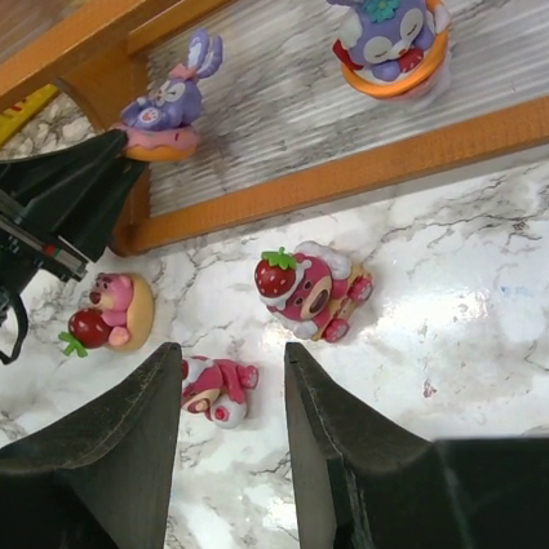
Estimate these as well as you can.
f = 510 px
Prompt: Quick one: lateral offset from the jaws to the strawberry cake toy at x=310, y=287? Reply in plain English.
Response: The left/right displacement of the strawberry cake toy at x=310, y=287 relative to the tool tip is 0.037 meters right.

Prompt: How close are the fingertips to the purple bunny toy at x=169, y=106, distance-wise? Reply in plain English.
Response: Measured at the fingertips, my distance to the purple bunny toy at x=169, y=106 is 0.228 meters.

Prompt: How far off is the strawberry cake toy at x=310, y=287 from whoever took this picture? Reply in plain English.
Response: The strawberry cake toy at x=310, y=287 lies at roughly 0.265 meters from the camera.

